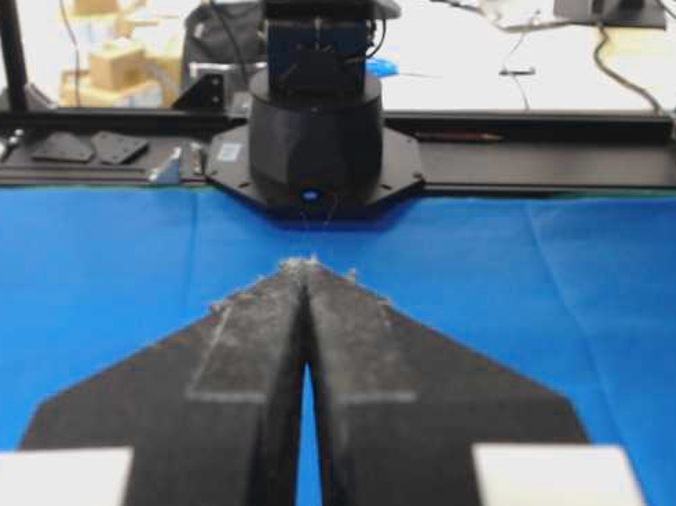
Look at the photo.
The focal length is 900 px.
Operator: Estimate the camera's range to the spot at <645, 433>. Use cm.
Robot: 54.2 cm
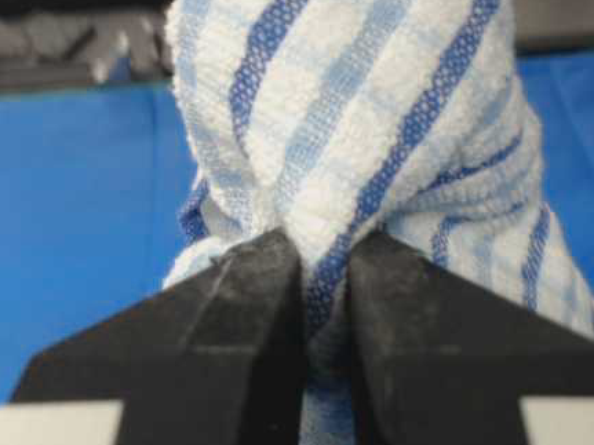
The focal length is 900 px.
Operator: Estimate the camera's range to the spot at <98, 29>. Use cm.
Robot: 74.9 cm
